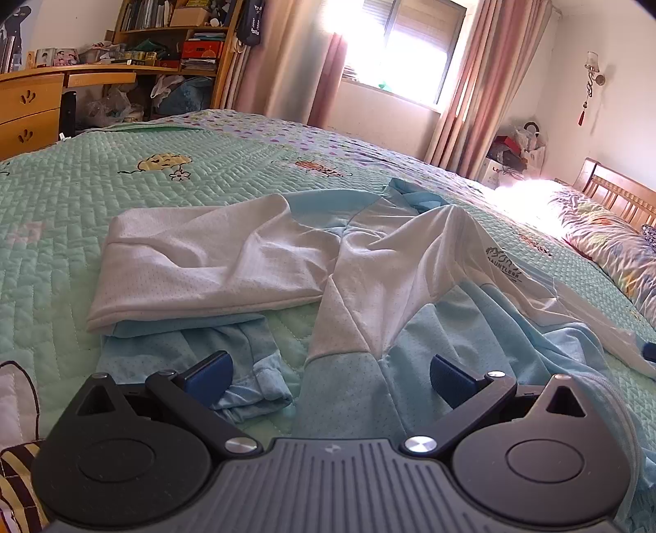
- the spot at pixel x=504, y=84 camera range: 172 centimetres
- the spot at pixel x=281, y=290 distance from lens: 19 centimetres
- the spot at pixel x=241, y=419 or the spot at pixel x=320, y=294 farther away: the spot at pixel x=320, y=294
